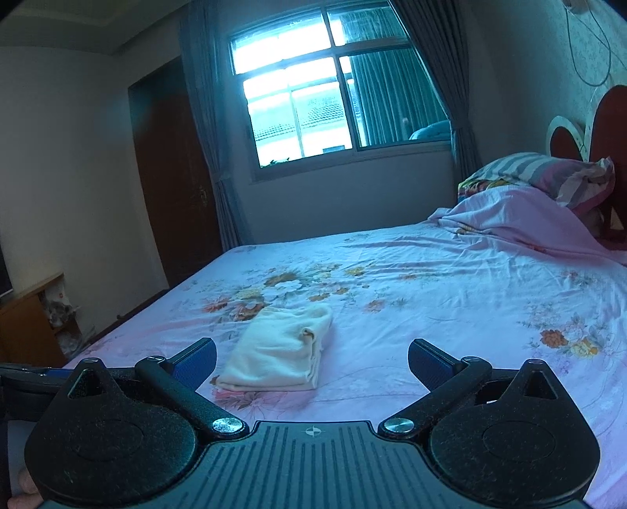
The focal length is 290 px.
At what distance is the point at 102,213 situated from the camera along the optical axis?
7.055 ft

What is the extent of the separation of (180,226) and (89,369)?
2827 mm

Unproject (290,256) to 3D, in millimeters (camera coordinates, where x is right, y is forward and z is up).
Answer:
(-92, 1326, 65)

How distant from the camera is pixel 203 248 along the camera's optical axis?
8.467 ft

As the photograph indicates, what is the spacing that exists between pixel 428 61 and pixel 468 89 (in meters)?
0.359

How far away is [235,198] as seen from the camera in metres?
2.319

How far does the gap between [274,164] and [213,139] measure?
0.552 metres

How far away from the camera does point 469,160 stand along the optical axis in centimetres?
176.9

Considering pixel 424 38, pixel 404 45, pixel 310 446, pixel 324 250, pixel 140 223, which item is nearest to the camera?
pixel 310 446

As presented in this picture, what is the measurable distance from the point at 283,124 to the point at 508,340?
7.677ft

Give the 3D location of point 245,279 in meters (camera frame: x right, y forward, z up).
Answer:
(-0.261, 1.147, -0.033)

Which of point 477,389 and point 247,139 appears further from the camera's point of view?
point 247,139

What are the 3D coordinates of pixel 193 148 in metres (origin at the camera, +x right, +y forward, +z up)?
(-1.044, 2.300, 1.088)

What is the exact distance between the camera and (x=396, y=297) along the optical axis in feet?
2.370

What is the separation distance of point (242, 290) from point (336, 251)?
0.446 meters

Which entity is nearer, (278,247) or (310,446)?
(310,446)

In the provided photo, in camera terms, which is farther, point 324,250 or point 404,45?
point 404,45

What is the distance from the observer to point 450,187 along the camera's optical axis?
6.413 ft

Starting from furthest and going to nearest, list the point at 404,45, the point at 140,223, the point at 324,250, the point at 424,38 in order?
the point at 140,223 > the point at 404,45 > the point at 424,38 > the point at 324,250

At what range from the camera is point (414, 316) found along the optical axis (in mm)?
619

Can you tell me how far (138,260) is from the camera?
2.582m

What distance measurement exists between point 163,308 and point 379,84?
223.0 centimetres

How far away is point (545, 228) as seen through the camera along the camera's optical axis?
72.7 cm
